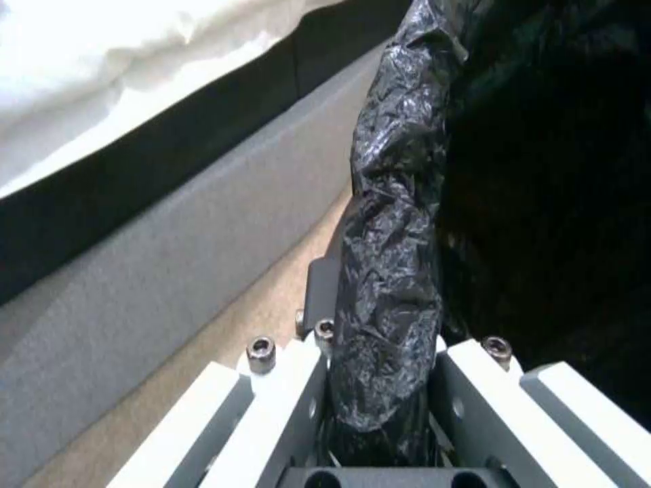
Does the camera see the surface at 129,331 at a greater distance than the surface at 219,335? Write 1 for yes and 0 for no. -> 0
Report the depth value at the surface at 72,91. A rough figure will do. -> Estimated at 25 centimetres.
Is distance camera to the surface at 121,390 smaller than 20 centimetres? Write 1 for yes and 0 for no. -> 0
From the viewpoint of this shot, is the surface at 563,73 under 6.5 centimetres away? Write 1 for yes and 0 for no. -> 0
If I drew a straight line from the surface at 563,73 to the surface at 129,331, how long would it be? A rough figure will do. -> It comes to 47 centimetres.
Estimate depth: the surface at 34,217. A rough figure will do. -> 30 centimetres from the camera.
